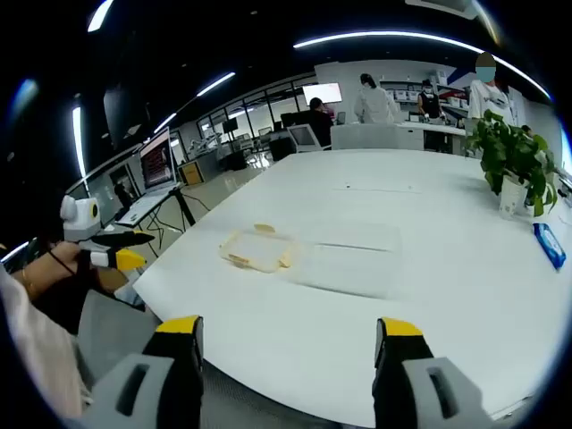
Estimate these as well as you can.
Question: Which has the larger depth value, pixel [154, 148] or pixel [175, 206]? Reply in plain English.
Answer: Pixel [175, 206], it's more distant.

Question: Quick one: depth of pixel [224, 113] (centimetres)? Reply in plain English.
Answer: Estimated at 475 cm.

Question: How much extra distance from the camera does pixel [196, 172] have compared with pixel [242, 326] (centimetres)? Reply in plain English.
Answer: 394 cm, approximately.

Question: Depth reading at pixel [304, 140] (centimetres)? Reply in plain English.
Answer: About 210 cm.

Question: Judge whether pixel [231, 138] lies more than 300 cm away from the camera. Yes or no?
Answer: yes

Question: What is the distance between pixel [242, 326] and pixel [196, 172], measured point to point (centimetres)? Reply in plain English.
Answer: Estimated: 479 cm.

